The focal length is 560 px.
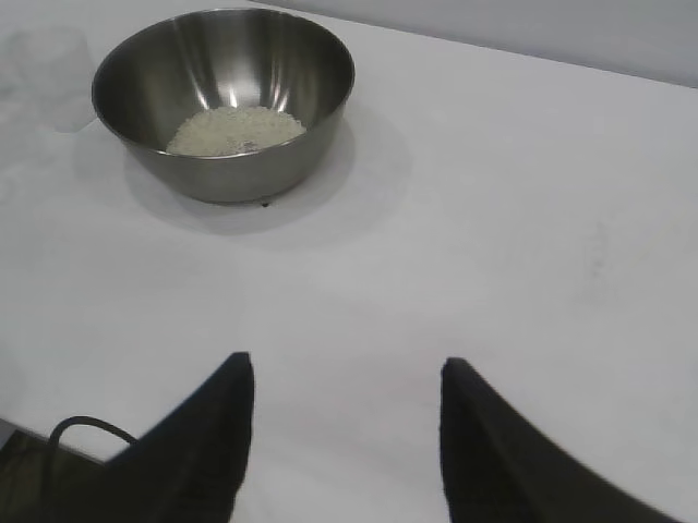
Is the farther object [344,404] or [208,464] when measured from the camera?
[344,404]

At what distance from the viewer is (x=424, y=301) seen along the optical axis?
1.342 feet

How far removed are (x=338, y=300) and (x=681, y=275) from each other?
259 mm

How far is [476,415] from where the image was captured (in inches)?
3.77

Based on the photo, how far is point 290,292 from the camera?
413mm

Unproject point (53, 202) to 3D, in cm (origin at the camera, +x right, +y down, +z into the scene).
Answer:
(-24.6, -3.9, 46.6)

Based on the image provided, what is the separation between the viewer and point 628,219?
460mm

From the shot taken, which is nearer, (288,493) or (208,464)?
(208,464)

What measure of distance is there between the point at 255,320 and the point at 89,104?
0.309 metres

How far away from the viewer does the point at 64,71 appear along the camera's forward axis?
58.1cm

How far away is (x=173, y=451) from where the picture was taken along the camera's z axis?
0.081 metres

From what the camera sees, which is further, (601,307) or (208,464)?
(601,307)

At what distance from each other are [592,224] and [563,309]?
0.093m

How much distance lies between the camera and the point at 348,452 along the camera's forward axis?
339mm

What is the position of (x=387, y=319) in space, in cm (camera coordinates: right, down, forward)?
(2.5, 5.0, 39.8)

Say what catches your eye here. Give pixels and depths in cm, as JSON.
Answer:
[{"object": "container", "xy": [224, 104], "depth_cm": 51.6}]

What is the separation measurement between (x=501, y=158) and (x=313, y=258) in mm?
202

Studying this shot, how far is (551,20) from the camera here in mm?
598
